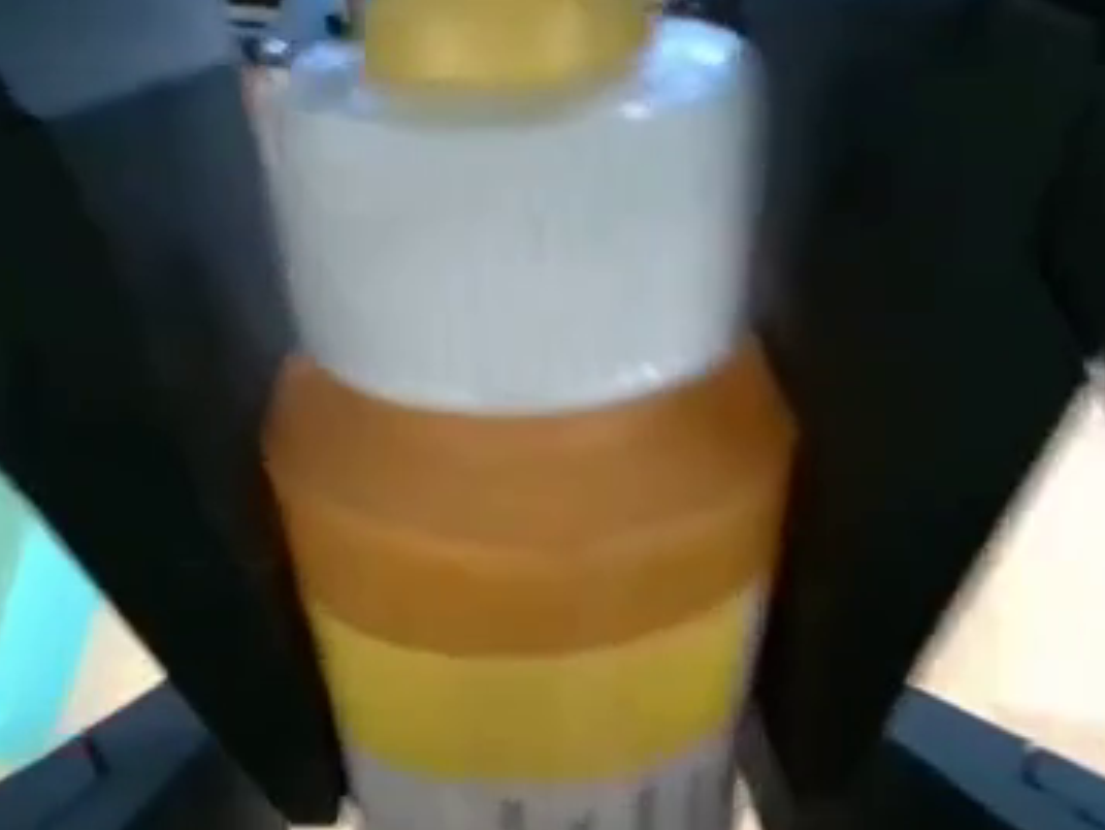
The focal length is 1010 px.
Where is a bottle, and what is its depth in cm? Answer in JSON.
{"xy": [527, 428], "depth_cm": 5.2}
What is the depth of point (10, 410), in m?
0.052
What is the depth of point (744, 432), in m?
0.054
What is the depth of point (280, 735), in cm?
6.7
